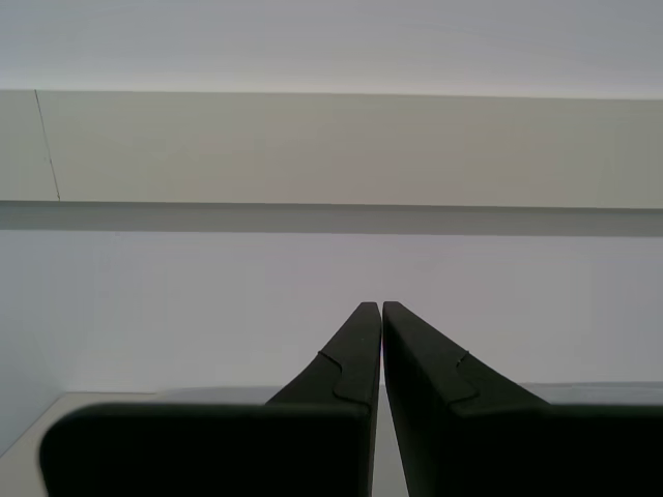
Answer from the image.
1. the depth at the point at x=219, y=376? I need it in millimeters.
578 millimeters
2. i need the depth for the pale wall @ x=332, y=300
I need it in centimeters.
54.6 centimeters
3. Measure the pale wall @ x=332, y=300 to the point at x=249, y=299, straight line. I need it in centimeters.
11.0 centimeters
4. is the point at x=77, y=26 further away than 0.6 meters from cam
no
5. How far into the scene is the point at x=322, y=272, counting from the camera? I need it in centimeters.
53.1 centimeters
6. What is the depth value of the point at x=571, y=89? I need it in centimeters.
45.2 centimeters
